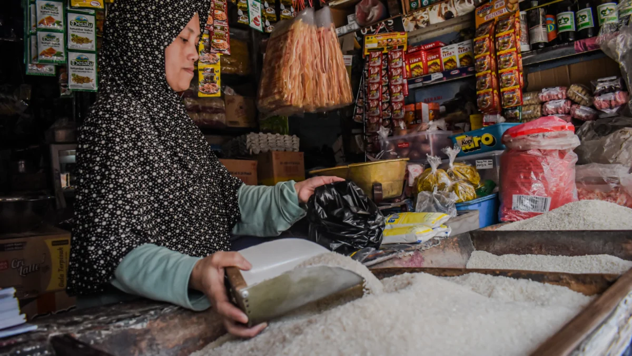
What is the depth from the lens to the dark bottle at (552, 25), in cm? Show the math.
Opposite edges: (551, 4), (554, 45)
True size parallel to the image plane ~ 29.4 cm
Size in pixels = sqrt((554 - 551)**2 + (45 - 4)**2) = 41 px
Focal length ~ 380 px
Distance from the camera = focal length * true size / size in pixels = 380 * 29.4 / 41 = 272.5 cm
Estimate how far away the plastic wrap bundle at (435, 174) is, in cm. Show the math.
Opposite edges: (431, 155), (431, 191)
True size parallel to the image plane ~ 23.1 cm
Size in pixels = 191 - 155 = 36 px
Distance from the camera = focal length * true size / size in pixels = 380 * 23.1 / 36 = 243.8 cm
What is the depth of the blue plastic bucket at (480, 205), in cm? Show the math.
Opposite edges: (457, 213), (499, 203)
True size parallel to the image plane ~ 27.2 cm
Size in pixels = sqrt((499 - 457)**2 + (213 - 203)**2) = 43 px
Distance from the camera = focal length * true size / size in pixels = 380 * 27.2 / 43 = 240.4 cm
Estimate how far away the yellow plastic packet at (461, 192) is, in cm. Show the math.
Opposite edges: (449, 191), (475, 191)
True size parallel to the image plane ~ 15.9 cm
Size in pixels = 475 - 449 = 26 px
Distance from the camera = focal length * true size / size in pixels = 380 * 15.9 / 26 = 232.4 cm
